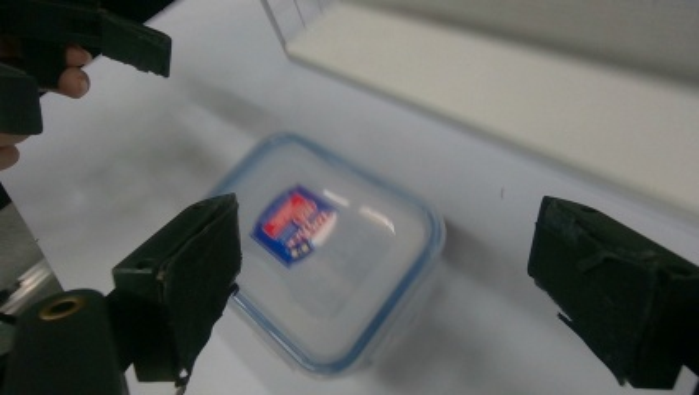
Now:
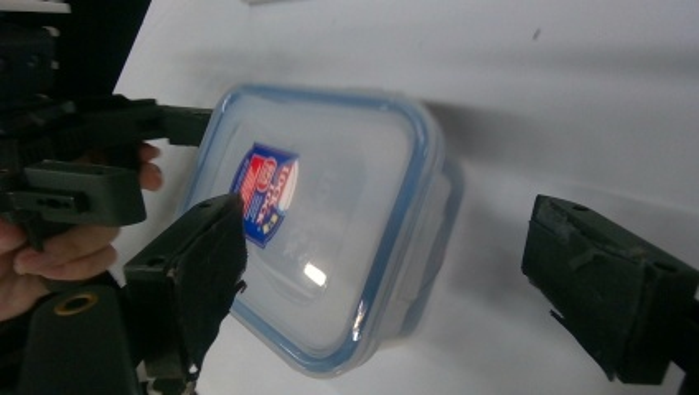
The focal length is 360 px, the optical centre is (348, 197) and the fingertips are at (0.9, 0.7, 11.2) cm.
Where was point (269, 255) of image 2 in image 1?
[292, 276]
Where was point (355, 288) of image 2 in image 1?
[362, 320]
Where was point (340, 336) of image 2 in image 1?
[341, 351]
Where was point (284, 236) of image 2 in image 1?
[312, 265]
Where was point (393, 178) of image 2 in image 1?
[410, 253]
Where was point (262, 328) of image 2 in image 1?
[268, 331]
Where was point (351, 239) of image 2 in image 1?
[368, 284]
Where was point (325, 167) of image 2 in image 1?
[359, 227]
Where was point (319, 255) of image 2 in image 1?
[338, 288]
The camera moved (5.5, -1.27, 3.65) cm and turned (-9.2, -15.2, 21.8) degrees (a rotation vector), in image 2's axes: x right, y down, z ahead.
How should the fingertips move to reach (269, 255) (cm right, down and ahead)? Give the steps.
Match in image 1: (292, 276)
Lens distortion: small
Without the rotation = (292, 276) rotated by (9.2, 15.2, -21.8) degrees = (408, 215)
Parallax in x = 408 - 269 = 139 px
Pixels from centre = 408 - 348 = 60 px
Depth = (focal length * move right - pixels from centre * move ahead) / parallax = (360 * 5.5 - 60 * 3.65) / 139 = (1980 - 219) / 139 = 1761 / 139 = 12.7 cm
Right of the camera = (x - centre x) * depth / focal length = (269 - 348) * 12.7 / 360 = -2.8 cm
Down from the camera = (y - centre y) * depth / focal length = (255 - 197) * 12.7 / 360 = 2.0 cm
Offset = (right, down, depth) - fingertips = (-2.8, 2.0, 12.7) - (0.9, 0.7, 11.2) = (-3.7, 1.3, 1.5) cm
Would closing now pinch that exact spot? no
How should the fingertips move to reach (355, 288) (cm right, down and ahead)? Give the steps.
Match in image 1: (362, 320)
Lens distortion: small
Without the rotation = (362, 320) rotated by (9.2, 15.2, -21.8) degrees = (492, 232)
Parallax in x = 492 - 355 = 137 px
Pixels from centre = 492 - 348 = 144 px
Depth = (focal length * move right - pixels from centre * move ahead) / parallax = (360 * 5.5 - 144 * 3.65) / 137 = (1980 - 525.6) / 137 = 1454.4 / 137 = 10.6 cm
Right of the camera = (x - centre x) * depth / focal length = (355 - 348) * 10.6 / 360 = 0.2 cm
Down from the camera = (y - centre y) * depth / focal length = (288 - 197) * 10.6 / 360 = 2.7 cm
Offset = (right, down, depth) - fingertips = (0.2, 2.7, 10.6) - (0.9, 0.7, 11.2) = (-0.7, 2.0, -0.6) cm
Would closing now pinch that exact spot? maybe
